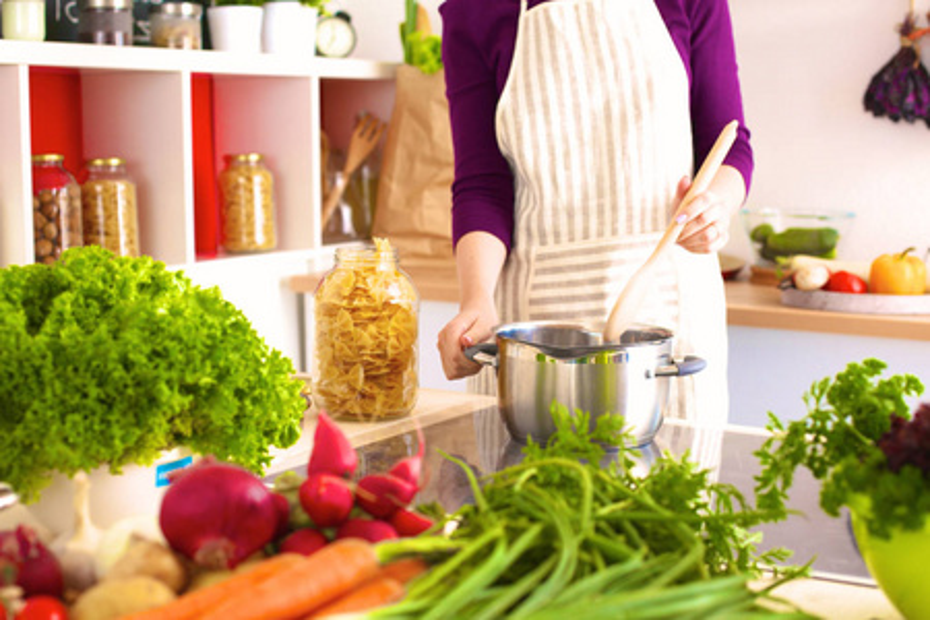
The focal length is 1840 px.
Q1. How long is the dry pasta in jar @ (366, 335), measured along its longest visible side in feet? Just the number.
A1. 0.7

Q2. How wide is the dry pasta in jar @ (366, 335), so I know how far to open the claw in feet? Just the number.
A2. 0.4

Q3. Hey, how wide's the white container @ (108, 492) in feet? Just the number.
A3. 0.5

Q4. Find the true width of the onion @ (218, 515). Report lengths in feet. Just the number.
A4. 0.3

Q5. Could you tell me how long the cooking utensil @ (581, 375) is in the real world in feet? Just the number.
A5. 0.8

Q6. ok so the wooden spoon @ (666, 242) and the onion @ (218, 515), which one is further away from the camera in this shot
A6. wooden spoon

